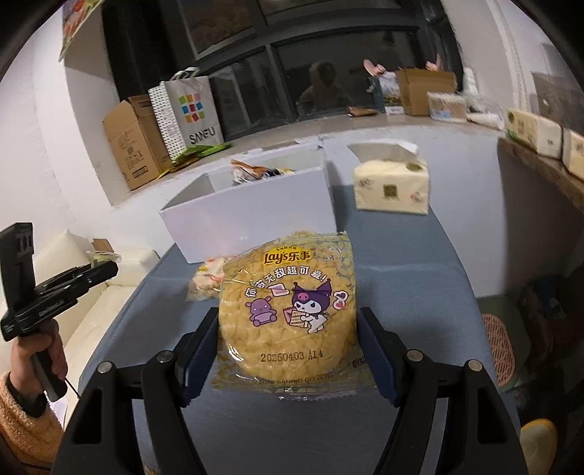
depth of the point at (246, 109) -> The camera is 0.949 m from the point at (246, 109).
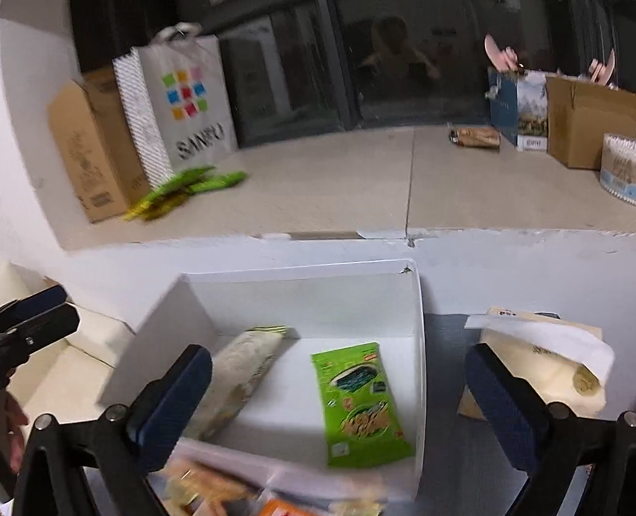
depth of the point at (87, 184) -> The camera is 0.645 m from the point at (87, 184).
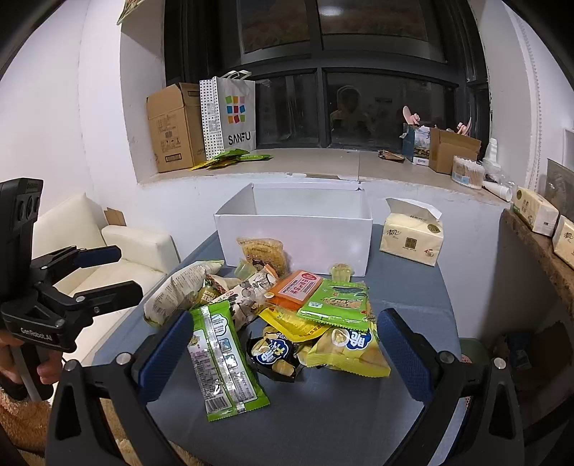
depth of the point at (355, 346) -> The camera is 0.215 m from the point at (355, 346).
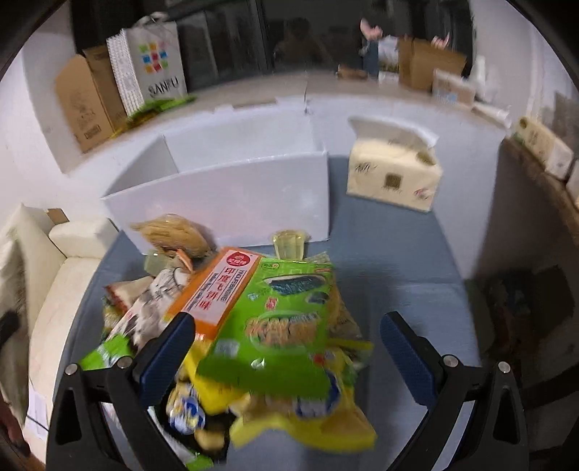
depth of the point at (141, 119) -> The camera is 0.472 m from the point at (141, 119).
